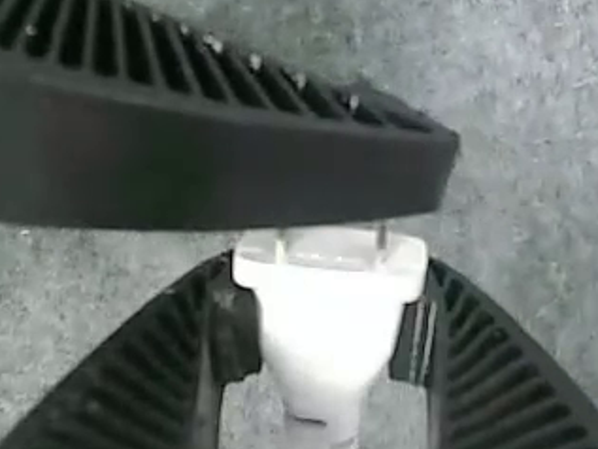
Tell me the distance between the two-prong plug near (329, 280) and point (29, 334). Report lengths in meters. It comes to 0.198 meters.
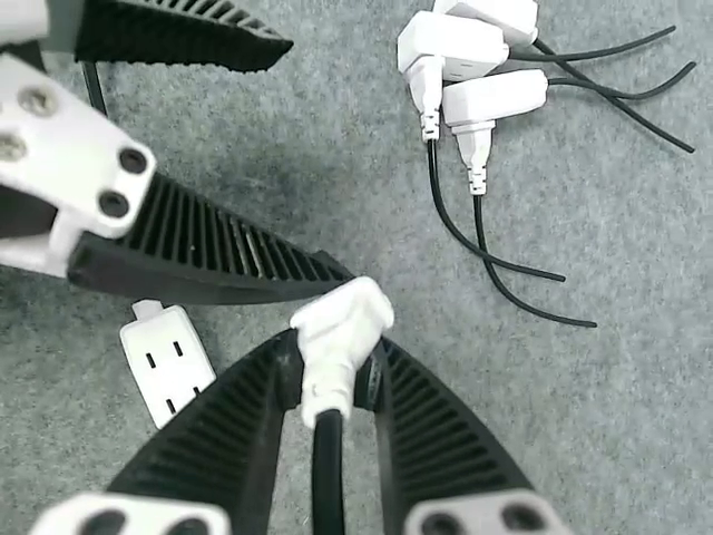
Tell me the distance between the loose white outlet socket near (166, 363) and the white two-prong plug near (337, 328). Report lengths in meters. It comes to 0.138 meters.
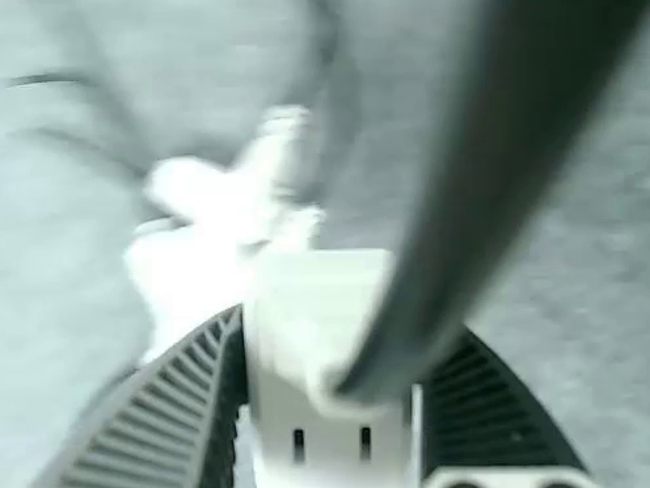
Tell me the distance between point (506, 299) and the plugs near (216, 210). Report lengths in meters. It comes to 0.110 meters.
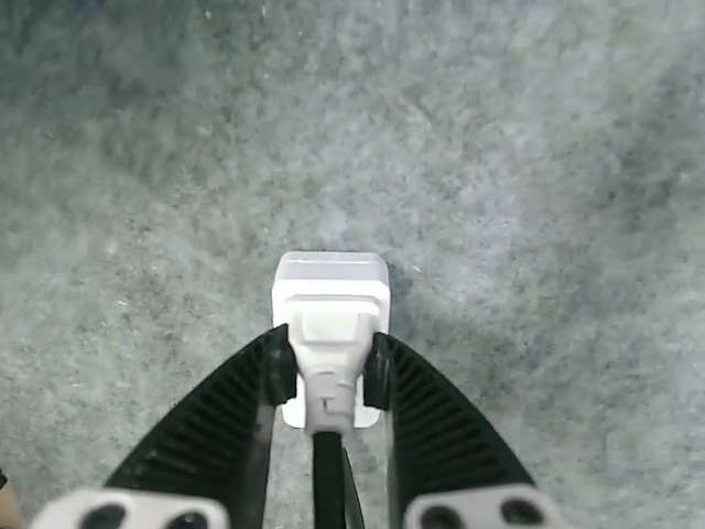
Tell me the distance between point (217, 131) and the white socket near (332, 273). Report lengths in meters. It comes to 0.046 meters.
